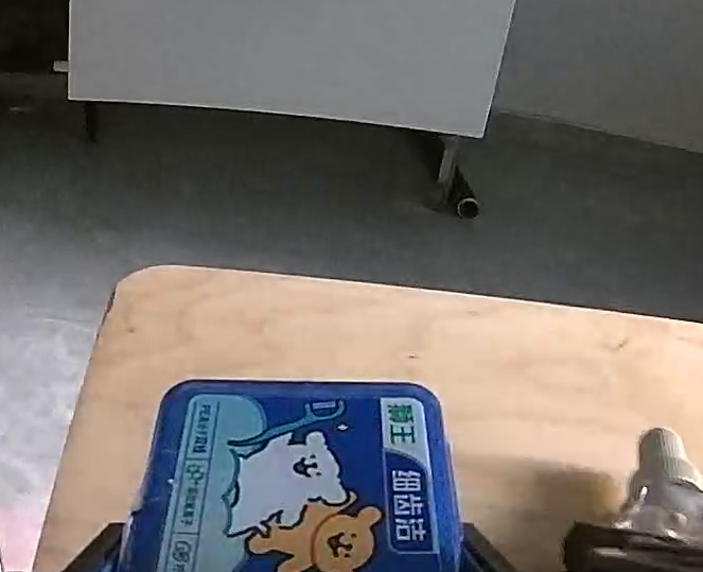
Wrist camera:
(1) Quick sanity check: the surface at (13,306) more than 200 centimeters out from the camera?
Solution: no
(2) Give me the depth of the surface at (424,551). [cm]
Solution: Around 12.3 centimeters.
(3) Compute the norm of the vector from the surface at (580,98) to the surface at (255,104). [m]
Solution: Straight line: 0.783 meters.
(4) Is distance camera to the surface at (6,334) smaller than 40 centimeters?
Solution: no
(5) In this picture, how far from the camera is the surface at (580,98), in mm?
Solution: Close to 1545 millimeters.
